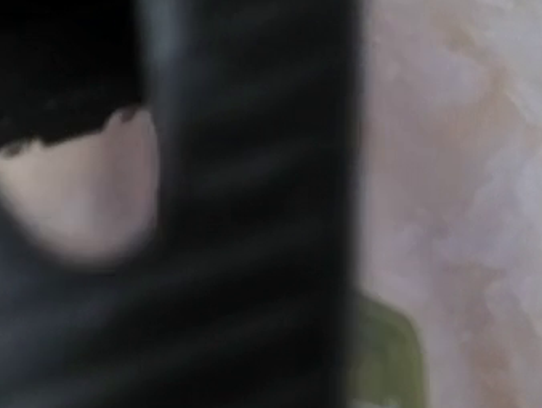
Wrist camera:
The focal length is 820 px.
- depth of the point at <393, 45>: 26 centimeters.
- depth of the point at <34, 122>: 13 centimeters.
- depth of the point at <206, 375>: 4 centimeters.
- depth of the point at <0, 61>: 13 centimeters.
